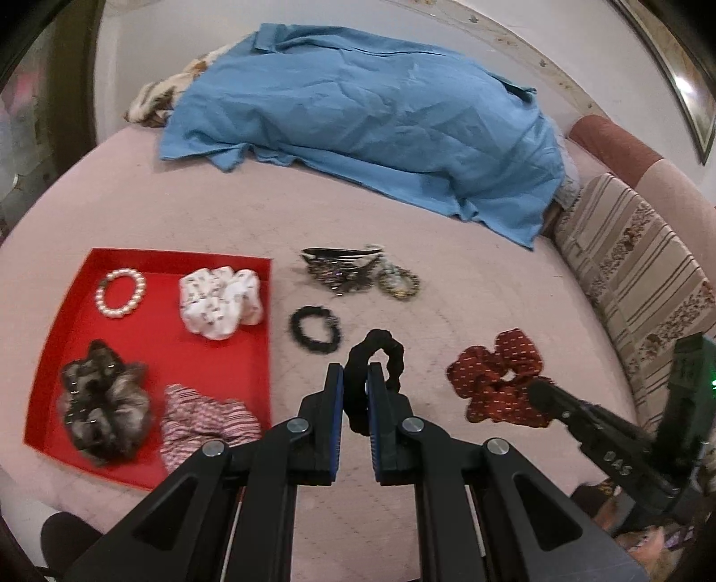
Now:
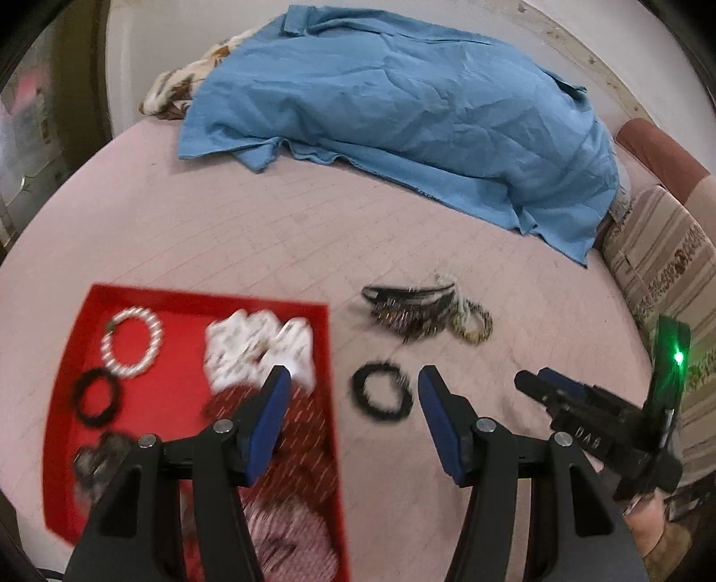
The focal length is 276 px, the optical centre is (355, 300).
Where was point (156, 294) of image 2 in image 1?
[142, 254]
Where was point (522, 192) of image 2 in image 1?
[463, 184]
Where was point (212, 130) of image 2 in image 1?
[189, 136]
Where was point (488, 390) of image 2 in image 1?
[414, 336]
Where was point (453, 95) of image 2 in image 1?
[395, 101]
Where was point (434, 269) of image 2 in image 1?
[368, 242]
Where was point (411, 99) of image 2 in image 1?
[357, 106]
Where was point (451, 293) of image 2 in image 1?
[378, 257]
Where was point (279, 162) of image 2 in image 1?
[245, 164]
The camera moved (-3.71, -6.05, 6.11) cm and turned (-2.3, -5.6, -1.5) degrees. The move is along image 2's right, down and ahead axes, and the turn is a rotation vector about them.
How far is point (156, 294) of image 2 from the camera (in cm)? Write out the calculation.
Match in image 1: (142, 254)
Lens distortion: too large to triangulate
Depth by eye ≈ 19.4 cm
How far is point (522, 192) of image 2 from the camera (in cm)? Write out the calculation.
Match in image 1: (463, 184)
Lens distortion: too large to triangulate
Depth by eye ≈ 47.2 cm
